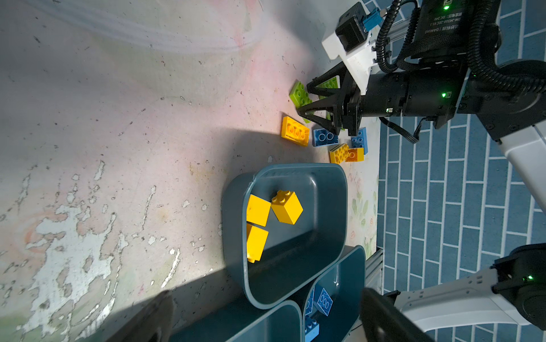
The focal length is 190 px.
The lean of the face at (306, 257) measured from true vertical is 8 deg.
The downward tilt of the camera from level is 45 deg.
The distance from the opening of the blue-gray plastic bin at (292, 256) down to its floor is 6.4 centimeters.
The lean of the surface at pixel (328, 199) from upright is 10 deg.
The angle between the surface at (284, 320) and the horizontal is 78 deg.
